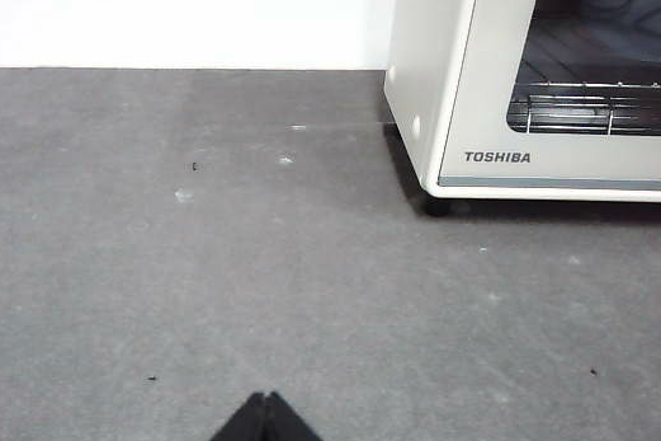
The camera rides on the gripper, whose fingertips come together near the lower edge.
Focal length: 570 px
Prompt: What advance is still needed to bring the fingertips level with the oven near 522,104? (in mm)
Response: 258

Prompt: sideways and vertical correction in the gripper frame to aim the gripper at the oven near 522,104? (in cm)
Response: 15.2 right, 5.7 up

